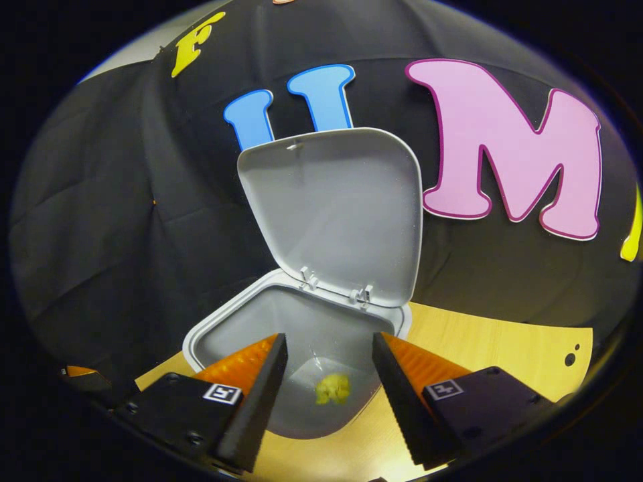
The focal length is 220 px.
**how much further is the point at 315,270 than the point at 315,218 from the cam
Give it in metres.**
0.062

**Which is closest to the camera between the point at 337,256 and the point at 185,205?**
point at 337,256

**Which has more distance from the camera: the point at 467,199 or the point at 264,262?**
point at 264,262

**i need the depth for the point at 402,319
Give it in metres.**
0.208

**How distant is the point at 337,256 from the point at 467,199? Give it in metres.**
0.245

